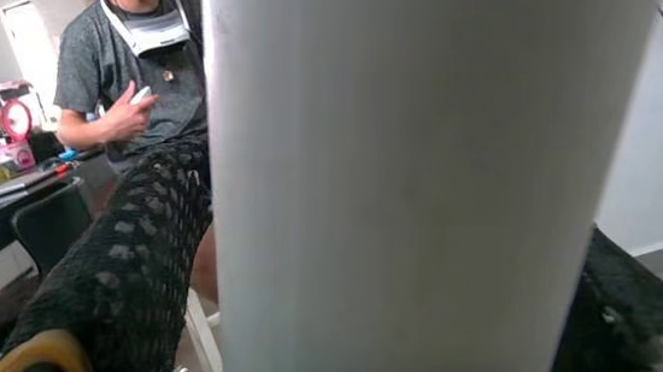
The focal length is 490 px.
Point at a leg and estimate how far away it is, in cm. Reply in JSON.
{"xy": [422, 130], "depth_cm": 4.8}
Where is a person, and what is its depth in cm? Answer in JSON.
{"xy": [131, 46], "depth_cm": 118.8}
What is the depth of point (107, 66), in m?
1.177
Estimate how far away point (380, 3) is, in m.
0.045
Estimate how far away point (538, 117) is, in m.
0.047
